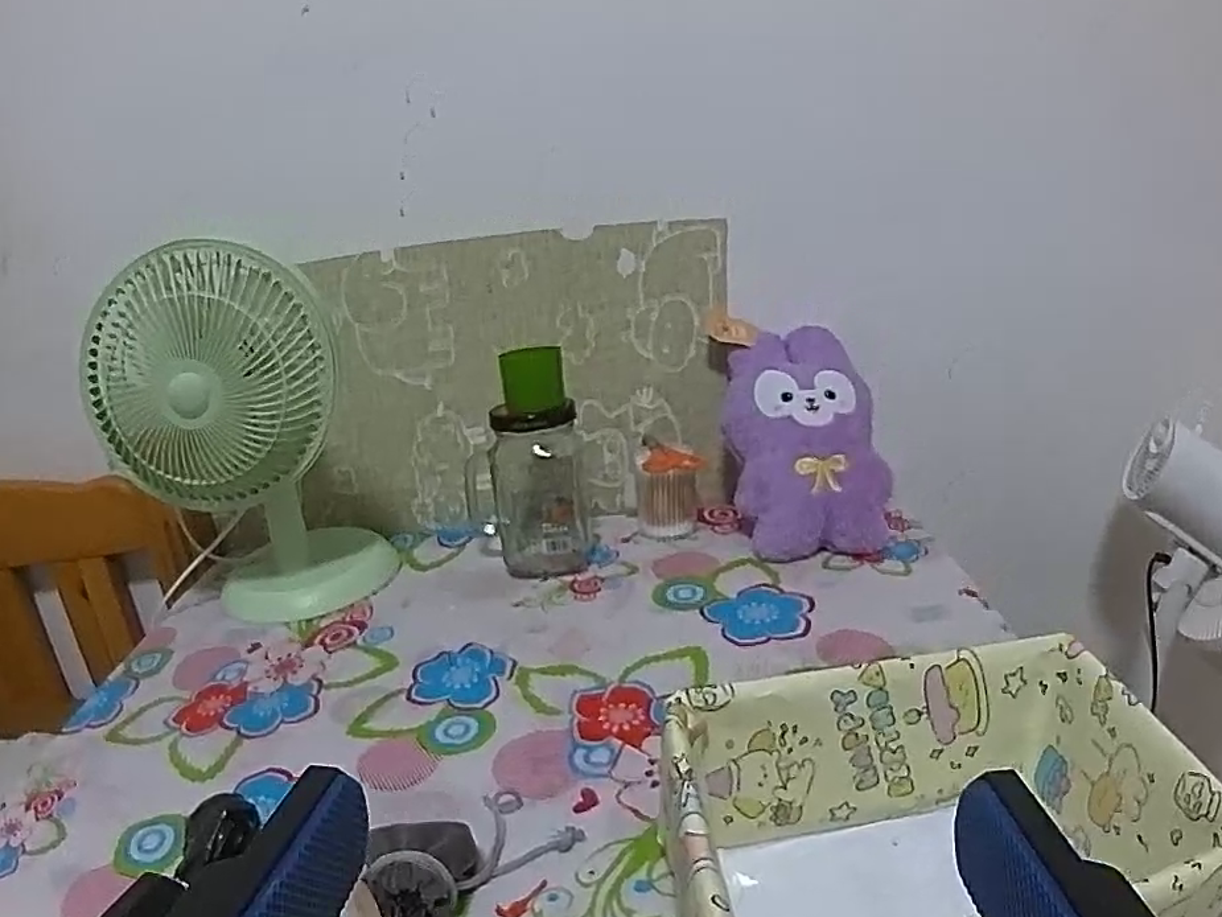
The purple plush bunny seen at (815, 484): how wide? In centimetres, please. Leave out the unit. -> 11.8
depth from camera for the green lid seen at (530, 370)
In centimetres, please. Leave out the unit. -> 63.1
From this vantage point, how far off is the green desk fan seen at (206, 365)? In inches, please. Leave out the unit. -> 20.0
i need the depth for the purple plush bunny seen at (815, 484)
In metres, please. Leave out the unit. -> 0.666
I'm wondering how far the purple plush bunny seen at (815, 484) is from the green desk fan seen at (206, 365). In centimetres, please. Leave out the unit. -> 48.7
